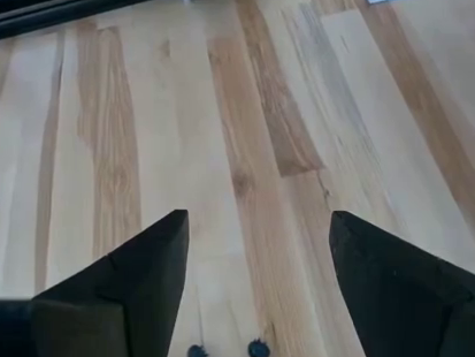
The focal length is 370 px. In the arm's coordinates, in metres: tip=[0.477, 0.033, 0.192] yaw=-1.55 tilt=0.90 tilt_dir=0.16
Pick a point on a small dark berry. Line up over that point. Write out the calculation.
Small dark berry: at (259, 350)
Going straight down, the gripper lands at: (286, 318)
Offset right in the picture ≈ -0.020 m
Offset up in the picture ≈ -0.022 m
Picture right, in the arm's axes = (cos(yaw), sin(yaw)) = (cos(-1.55), sin(-1.55)) = (0.021, -1.000)
Picture up, in the arm's axes = (-sin(yaw), cos(yaw)) = (1.000, 0.021)
Move = offset right * picture right + offset up * picture up = -0.020 * (0.021, -1.000) + (-0.022) * (1.000, 0.021) = (-0.022, 0.020) m
New position = tip + move = (0.477, 0.033) + (-0.022, 0.020) = (0.455, 0.053) m
Length of the move = sqrt((-0.022)^2 + 0.020^2) = 0.030 m
Lined up before the move (within 0.02 m)? 0.030 >= 0.02, so no
